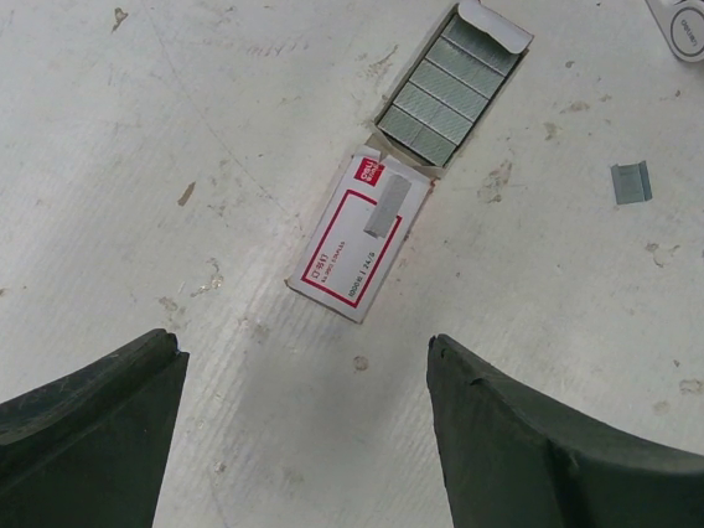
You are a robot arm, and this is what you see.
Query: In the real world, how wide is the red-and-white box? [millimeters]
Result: About 35 millimetres, judging by the image.
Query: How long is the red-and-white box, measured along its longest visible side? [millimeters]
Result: Best guess, 66 millimetres.
